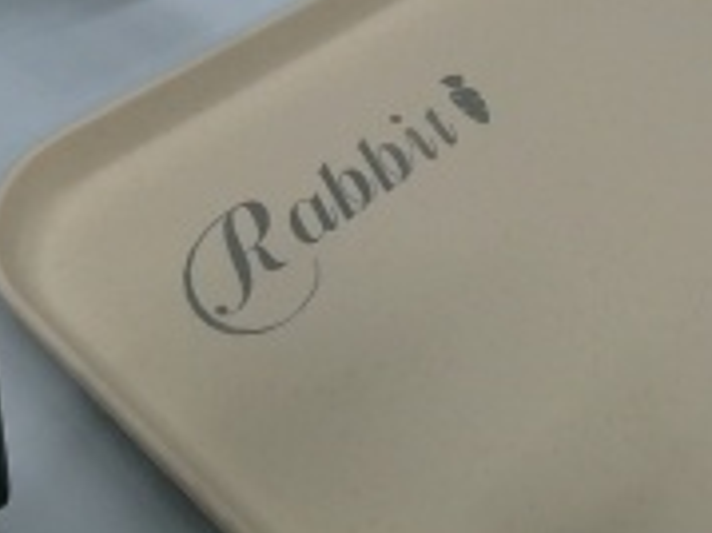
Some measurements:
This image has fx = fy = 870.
Distance of the spot at <606, 212> from the lens? 0.212 m
The tray seen at <614, 383> — depth? 0.180 m
Give the depth of the spot at <312, 344> relative to the camera. 0.181 m
How far back from the lens is the spot at <431, 161>? 0.219 m
Camera distance of the spot at <113, 491>? 0.159 m
Could you figure out which of the spot at <336, 149> and the spot at <606, 379> is farther away? the spot at <336, 149>
What's the straight distance from the spot at <312, 344> over to the tray seen at <614, 383>? 0.063 m
Please report the distance between the lens and the spot at <487, 296>. 0.192 m
